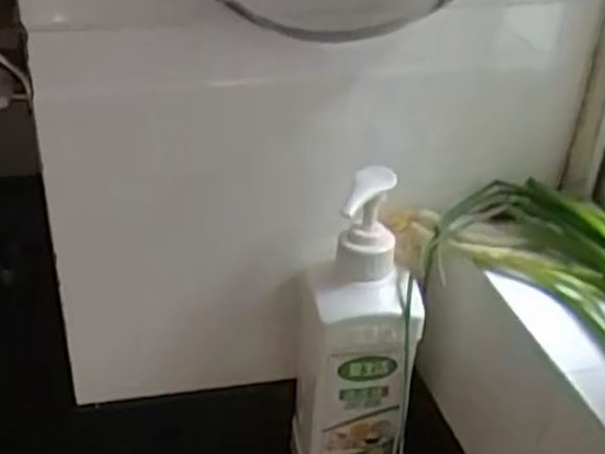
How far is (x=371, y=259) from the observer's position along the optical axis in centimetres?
58.2

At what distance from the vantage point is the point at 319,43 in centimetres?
54.2

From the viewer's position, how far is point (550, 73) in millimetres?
633

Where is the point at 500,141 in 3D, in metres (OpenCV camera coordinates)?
(0.143, -0.060, 0.640)

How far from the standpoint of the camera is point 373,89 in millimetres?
587

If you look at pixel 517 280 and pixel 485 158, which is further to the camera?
pixel 485 158

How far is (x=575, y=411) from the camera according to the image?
2.005ft

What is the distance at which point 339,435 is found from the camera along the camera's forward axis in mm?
633

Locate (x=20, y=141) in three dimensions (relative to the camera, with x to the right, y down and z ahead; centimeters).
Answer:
(-33.0, -9.9, 96.6)

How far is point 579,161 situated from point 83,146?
14.17 inches

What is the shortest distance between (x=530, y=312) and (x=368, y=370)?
123mm

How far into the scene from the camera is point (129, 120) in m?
0.559

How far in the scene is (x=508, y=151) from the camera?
2.112 feet

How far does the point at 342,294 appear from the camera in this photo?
1.914ft

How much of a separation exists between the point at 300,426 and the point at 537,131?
0.965 feet

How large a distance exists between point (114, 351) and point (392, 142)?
26.5cm

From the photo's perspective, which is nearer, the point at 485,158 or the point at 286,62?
the point at 286,62

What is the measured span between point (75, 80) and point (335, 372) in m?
0.269

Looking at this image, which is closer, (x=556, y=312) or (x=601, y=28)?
(x=556, y=312)

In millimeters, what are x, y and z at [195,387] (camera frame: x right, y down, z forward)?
(-90, 134, 680)

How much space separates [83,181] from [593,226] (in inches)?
13.84
